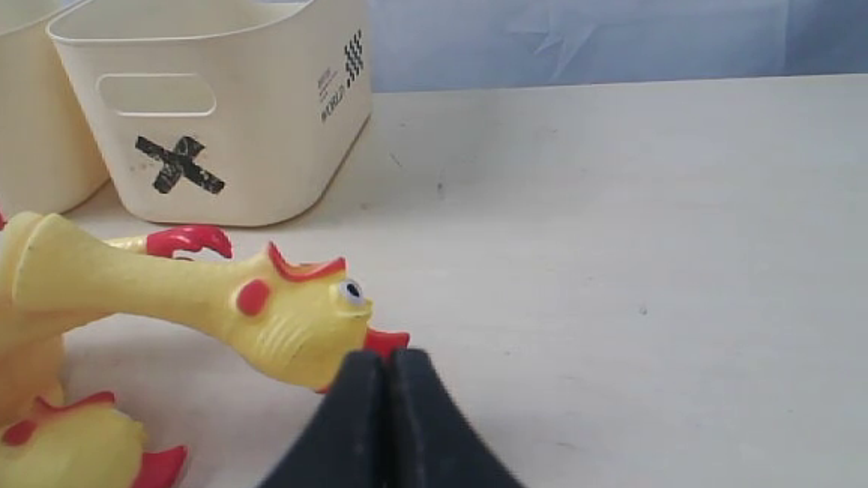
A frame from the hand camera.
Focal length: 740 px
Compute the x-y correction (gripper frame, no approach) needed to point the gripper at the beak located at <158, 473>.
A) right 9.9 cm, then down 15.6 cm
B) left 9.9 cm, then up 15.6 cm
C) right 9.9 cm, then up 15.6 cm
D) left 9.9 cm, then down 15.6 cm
D)
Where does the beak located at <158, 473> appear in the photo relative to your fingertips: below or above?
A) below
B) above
A)
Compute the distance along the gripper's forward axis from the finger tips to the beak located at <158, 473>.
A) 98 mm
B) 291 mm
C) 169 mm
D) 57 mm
C)
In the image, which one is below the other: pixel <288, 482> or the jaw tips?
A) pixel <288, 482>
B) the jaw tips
A)
